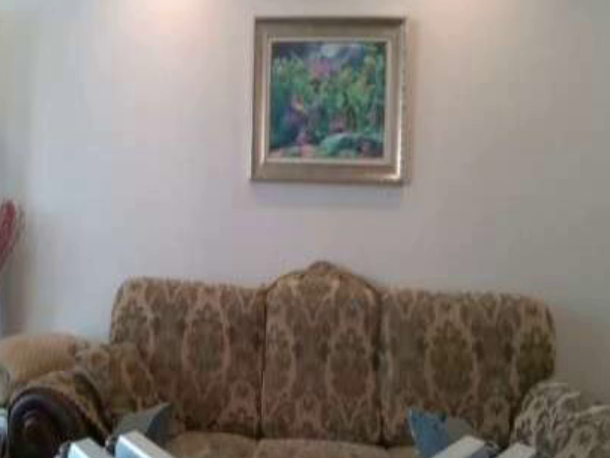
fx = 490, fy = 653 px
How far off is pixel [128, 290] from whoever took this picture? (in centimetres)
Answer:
228.9 centimetres
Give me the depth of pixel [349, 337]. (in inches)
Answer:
88.1 inches
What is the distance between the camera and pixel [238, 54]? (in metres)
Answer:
2.639 metres
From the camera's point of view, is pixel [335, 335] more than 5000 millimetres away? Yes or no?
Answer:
No
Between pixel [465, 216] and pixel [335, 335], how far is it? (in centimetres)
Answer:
84.9 centimetres
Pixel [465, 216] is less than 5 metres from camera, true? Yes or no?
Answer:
Yes
